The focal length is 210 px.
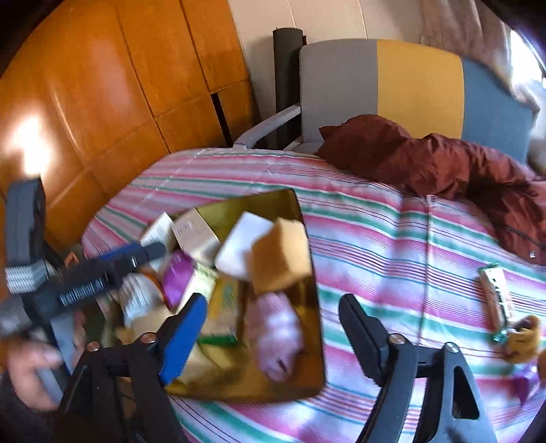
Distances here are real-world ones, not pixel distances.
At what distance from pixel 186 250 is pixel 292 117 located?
2.814 feet

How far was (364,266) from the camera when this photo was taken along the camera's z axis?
0.821 feet

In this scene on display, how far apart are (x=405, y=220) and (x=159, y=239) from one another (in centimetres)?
39.0

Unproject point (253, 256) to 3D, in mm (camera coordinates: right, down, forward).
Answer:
(-20, 19, 220)

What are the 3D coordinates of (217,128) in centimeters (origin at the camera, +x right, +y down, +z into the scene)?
(-32.6, -65.3, 109.3)

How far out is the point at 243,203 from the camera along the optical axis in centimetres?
32.8

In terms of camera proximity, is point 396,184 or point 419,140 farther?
point 396,184

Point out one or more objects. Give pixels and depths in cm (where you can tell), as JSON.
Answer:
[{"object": "yellow sponge", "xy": [280, 259], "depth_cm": 19.8}, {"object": "dark red blanket", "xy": [427, 164], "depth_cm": 25.2}, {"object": "gold box", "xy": [307, 375]}, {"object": "wrapped bar", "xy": [495, 300]}, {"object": "grey-yellow-blue headboard", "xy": [410, 85], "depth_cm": 51.8}]

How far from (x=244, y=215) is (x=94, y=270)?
8.35 inches

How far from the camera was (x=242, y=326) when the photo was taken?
0.710 feet

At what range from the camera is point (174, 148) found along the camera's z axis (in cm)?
91.8

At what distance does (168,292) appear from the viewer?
20.7 centimetres

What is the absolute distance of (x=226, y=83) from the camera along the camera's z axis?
1.001m

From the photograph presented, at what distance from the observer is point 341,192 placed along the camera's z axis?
0.351 meters

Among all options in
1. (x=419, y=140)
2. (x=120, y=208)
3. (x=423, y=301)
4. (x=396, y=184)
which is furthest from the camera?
(x=120, y=208)

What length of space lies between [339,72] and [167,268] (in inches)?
38.02

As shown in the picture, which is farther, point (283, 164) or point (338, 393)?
point (283, 164)

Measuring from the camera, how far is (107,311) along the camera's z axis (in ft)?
0.938
